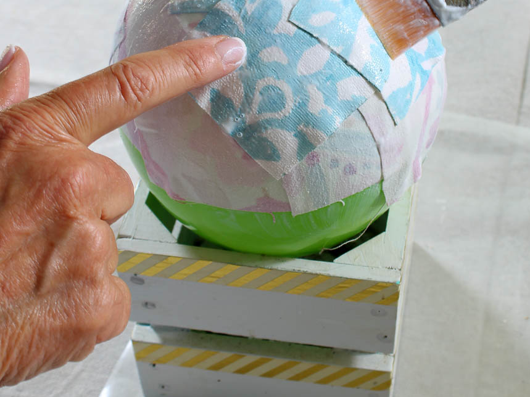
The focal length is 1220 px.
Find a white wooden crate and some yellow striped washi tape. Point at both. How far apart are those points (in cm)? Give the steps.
White wooden crate: at (266, 286), depth ≈ 50.7 cm
Yellow striped washi tape: at (258, 279), depth ≈ 50.6 cm
Gap across the image ≈ 0.5 cm
Depth gap = 50.7 - 50.6 = 0.1 cm
Distance = sqrt(gap across the image^2 + depth gap^2) = sqrt(0.5^2 + 0.1^2) = 0.5 cm
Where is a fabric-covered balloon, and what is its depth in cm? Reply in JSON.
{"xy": [281, 98], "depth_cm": 45.0}
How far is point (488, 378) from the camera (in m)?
0.584
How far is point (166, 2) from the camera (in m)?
0.468
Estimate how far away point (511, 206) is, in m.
0.656
